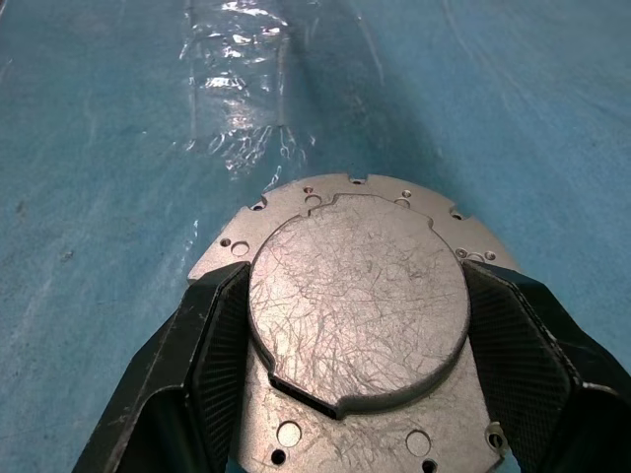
- Given the flat scratched lid at (357, 301) and the surface at (65, 424), return the one closer to the camera.
- the flat scratched lid at (357, 301)
- What's the straight distance from the surface at (165, 303) over to the flat scratched lid at (357, 301)? Round it. Say it as you would aloud.
- eight centimetres
- Guess how far the surface at (456, 153) is from the lens. Round it. Say it as you would aloud.
- eighteen centimetres
